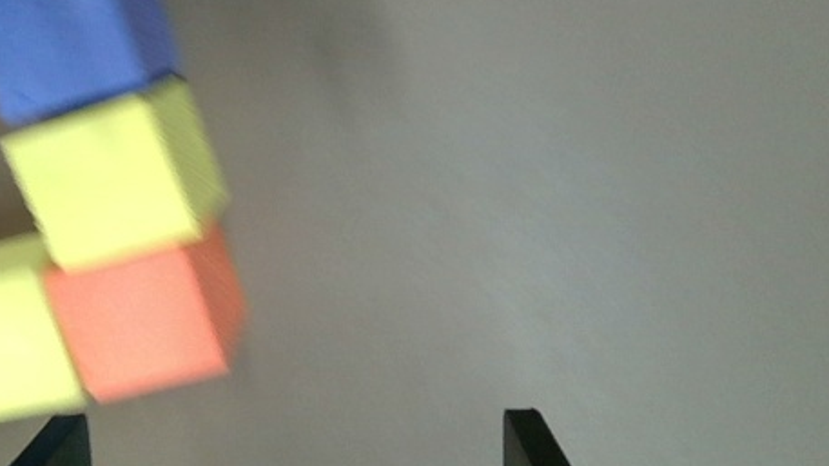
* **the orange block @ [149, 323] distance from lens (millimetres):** 301
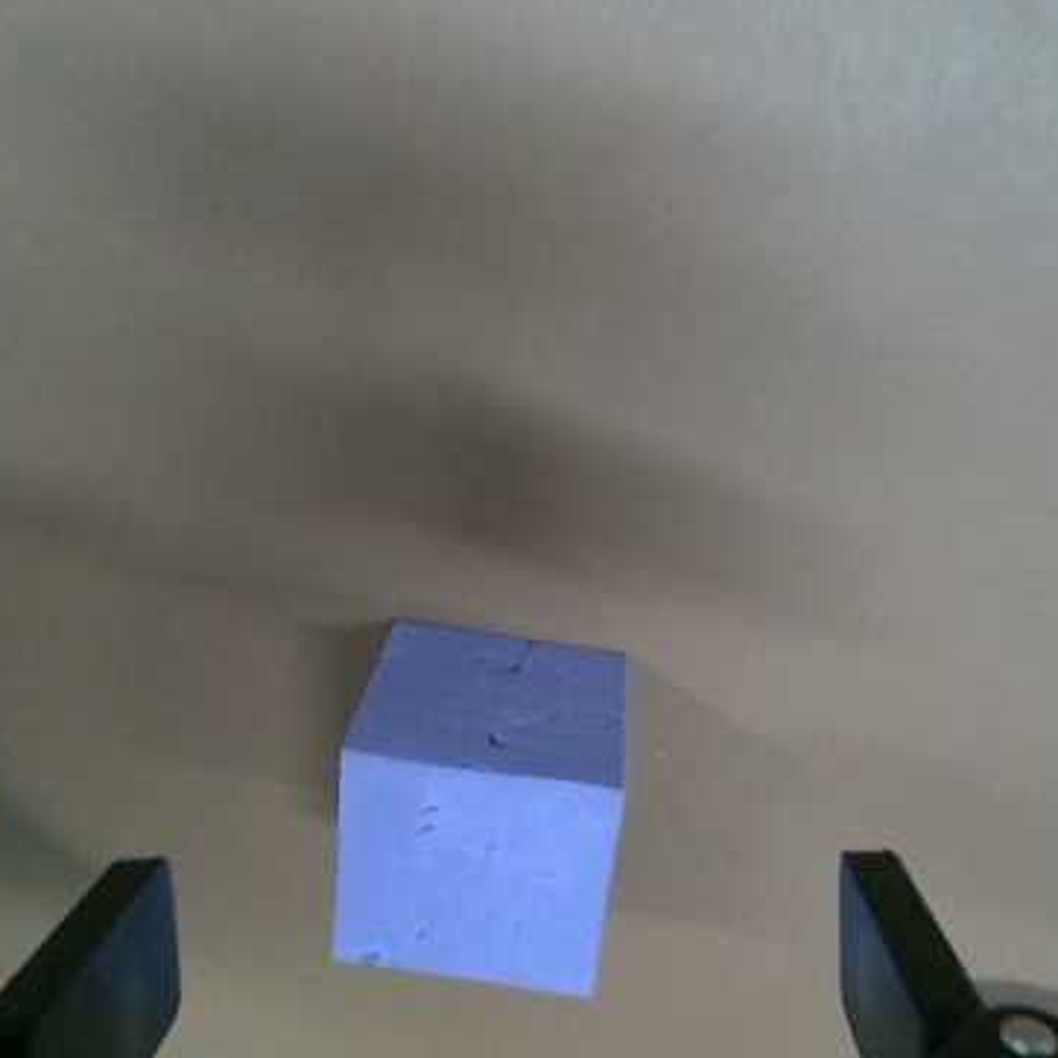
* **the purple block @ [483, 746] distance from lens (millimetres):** 252
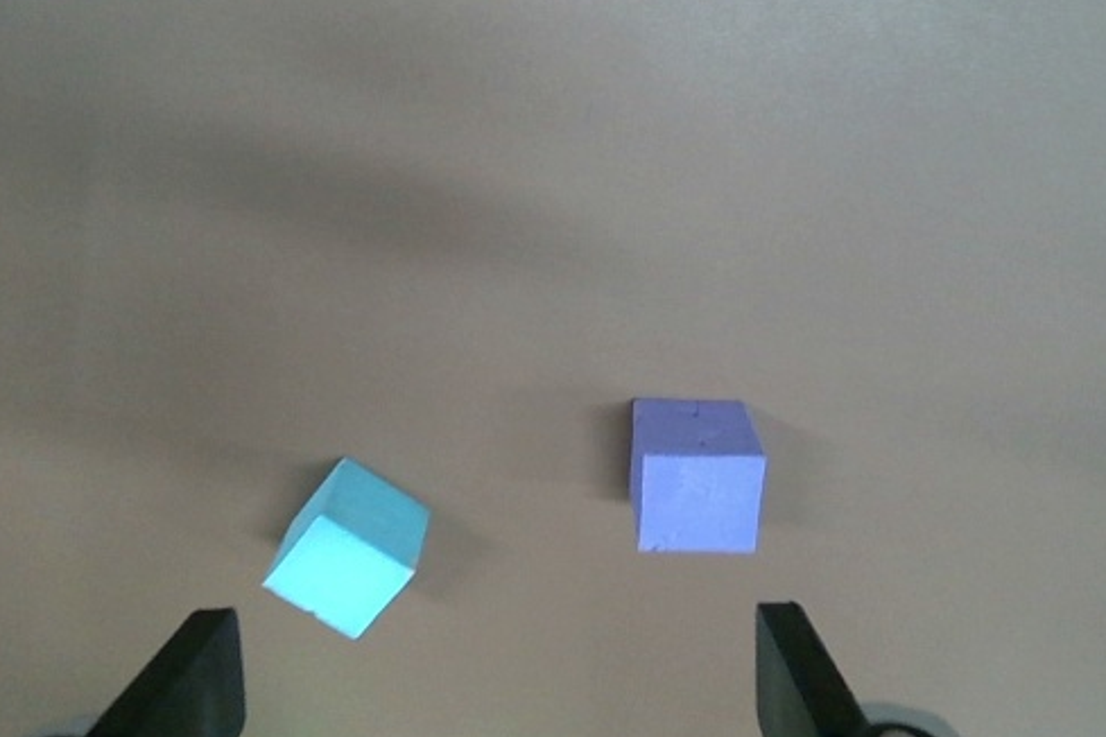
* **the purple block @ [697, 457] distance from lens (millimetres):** 440
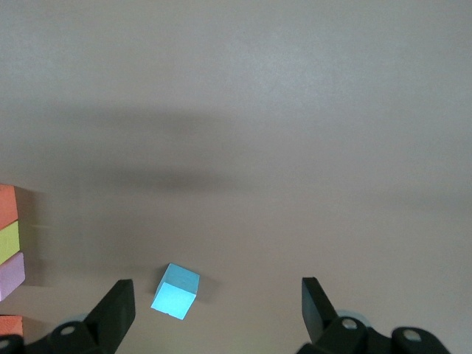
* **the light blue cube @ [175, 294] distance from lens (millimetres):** 485
